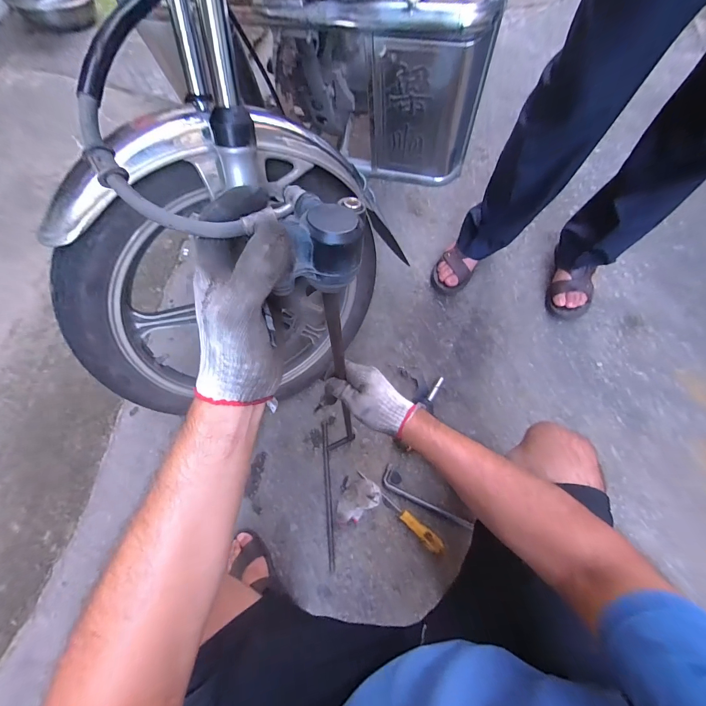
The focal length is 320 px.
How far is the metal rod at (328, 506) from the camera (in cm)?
78.8
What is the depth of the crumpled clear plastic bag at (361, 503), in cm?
76.3
